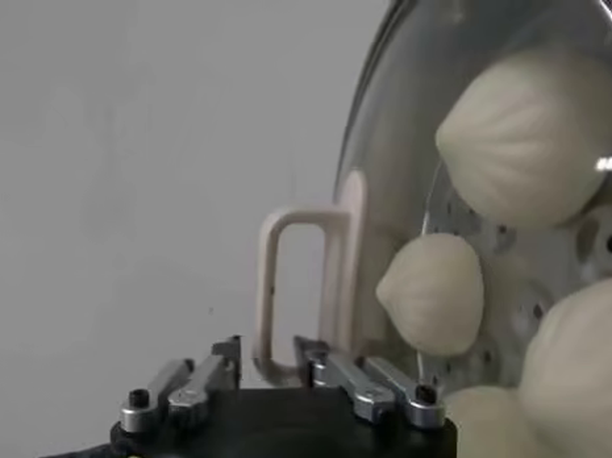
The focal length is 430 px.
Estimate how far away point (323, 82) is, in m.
0.51
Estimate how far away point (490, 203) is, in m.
0.19
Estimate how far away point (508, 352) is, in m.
0.23
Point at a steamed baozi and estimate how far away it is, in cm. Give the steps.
Location: (431, 290)
Endpoints: (430, 234), (430, 353)
Size in the image = 353 - 234 = 119 px
Physical size ≈ 7.2 cm
Depth = focal length · physical size / size in the image = 430 · 7.2 / 119 = 26.0 cm
